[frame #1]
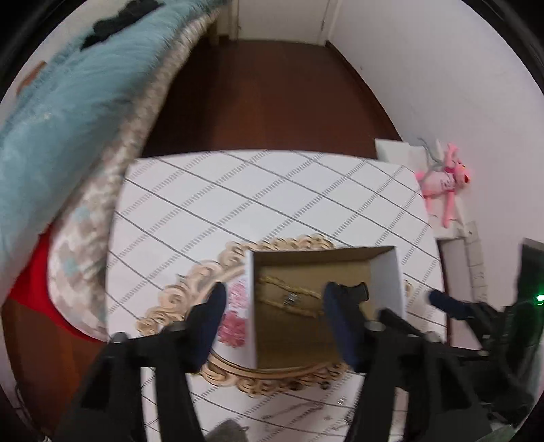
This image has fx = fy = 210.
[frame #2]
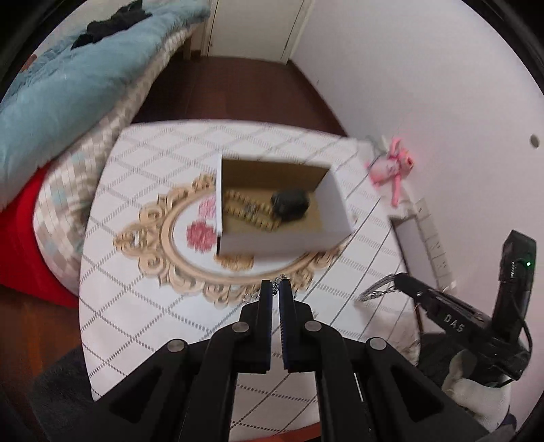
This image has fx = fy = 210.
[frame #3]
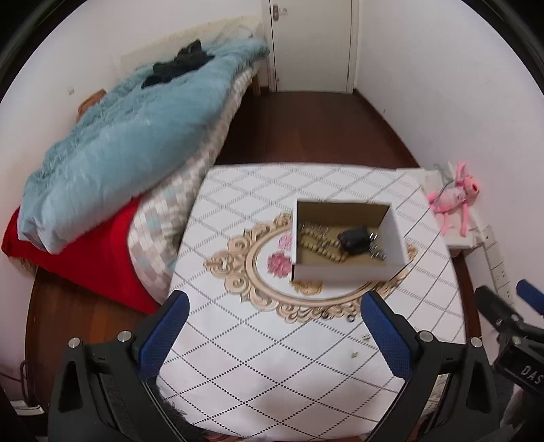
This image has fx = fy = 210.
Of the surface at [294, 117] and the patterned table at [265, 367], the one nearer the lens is the patterned table at [265, 367].
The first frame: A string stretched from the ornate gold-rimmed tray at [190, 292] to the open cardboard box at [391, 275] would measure 26 centimeters.
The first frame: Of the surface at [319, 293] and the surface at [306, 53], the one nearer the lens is the surface at [319, 293].
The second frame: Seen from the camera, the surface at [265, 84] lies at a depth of 139 centimeters.
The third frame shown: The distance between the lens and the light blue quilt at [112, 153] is 34 centimeters.
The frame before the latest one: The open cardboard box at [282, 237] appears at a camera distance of 25 centimeters.
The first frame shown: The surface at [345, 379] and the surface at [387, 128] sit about 127 centimeters from each other.
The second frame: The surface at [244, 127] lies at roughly 41 centimeters from the camera.
